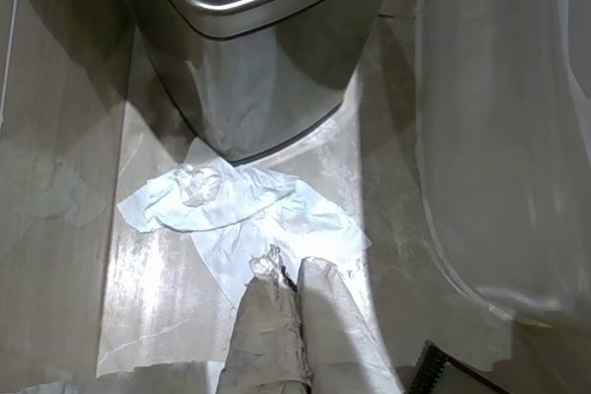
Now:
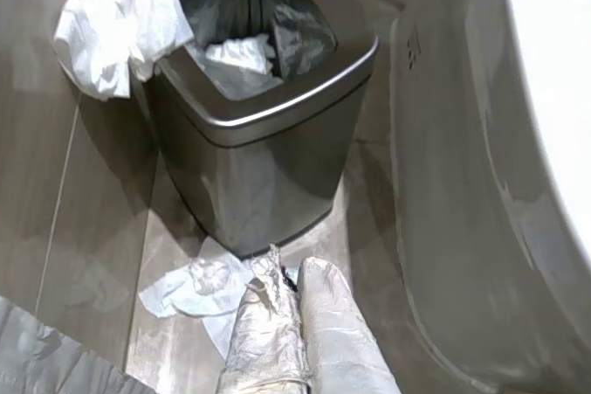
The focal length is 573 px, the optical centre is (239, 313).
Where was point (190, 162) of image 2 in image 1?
[173, 44]
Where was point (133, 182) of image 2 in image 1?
[104, 69]
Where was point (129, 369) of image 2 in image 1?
[110, 295]
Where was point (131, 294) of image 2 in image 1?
[108, 205]
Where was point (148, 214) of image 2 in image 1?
[125, 108]
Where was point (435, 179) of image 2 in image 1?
[473, 73]
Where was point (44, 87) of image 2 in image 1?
out of view
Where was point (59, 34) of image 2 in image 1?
out of view
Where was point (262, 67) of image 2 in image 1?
out of view
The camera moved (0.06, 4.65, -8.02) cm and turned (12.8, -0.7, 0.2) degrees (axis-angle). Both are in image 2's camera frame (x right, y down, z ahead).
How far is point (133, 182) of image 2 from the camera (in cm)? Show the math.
In image 1: (104, 69)
Lens distortion: small
Corrected for the turn = (104, 69) rotated by (-12.8, 0.7, -0.2) degrees = (119, 210)
Shift in y = 210 - 182 = 28 px
Pixels from centre = 210 - 313 = -103 px
Depth = (focal length × move down - pixels from centre × move ahead) / shift = (573 × 4.65 - (-103) × (-8.02)) / 28 = (2664.45 - 826.06) / 28 = 1838.39 / 28 = 65.7 cm
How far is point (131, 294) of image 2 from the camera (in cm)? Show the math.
In image 1: (108, 205)
Lens distortion: small
Corrected for the turn = (108, 205) rotated by (-12.8, 0.7, -0.2) degrees = (117, 335)
Shift in y = 335 - 294 = 41 px
Pixels from centre = 335 - 313 = 22 px
Depth = (focal length × move down - pixels from centre × move ahead) / shift = (573 × 4.65 - 22 × (-8.02)) / 41 = (2664.45 - (-176.44)) / 41 = 2840.89 / 41 = 69.3 cm
